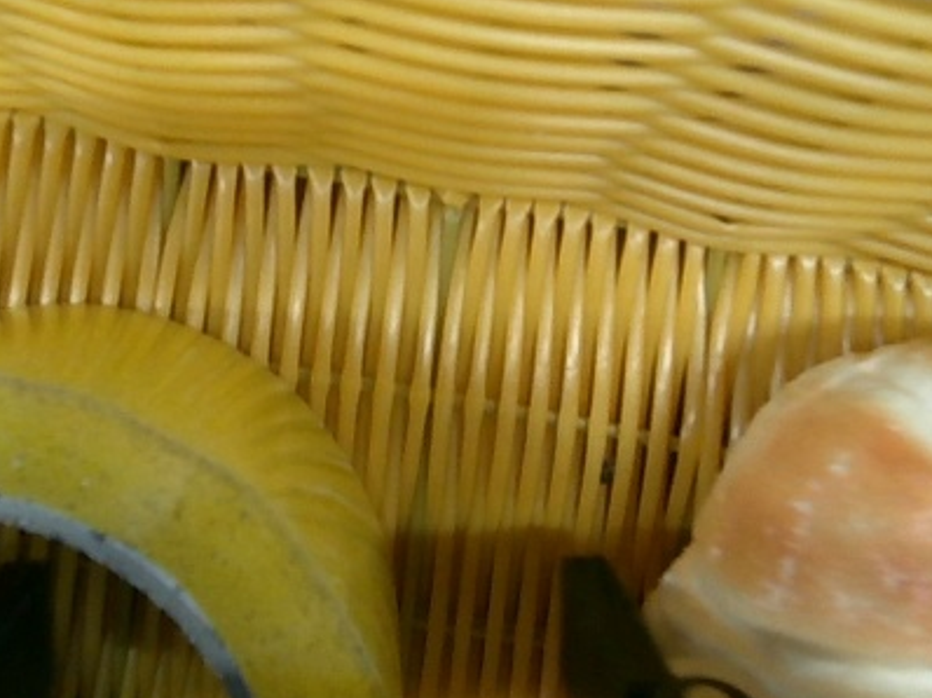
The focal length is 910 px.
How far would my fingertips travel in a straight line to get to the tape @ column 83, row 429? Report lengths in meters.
Something like 0.072 m.
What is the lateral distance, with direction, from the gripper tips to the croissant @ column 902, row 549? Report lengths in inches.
Something like 3.0 in to the right.
